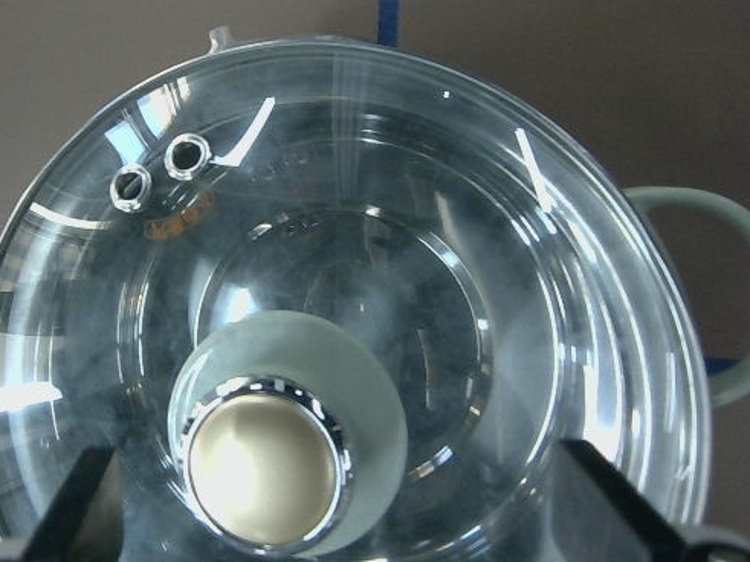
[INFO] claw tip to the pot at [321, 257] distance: 0.159 m
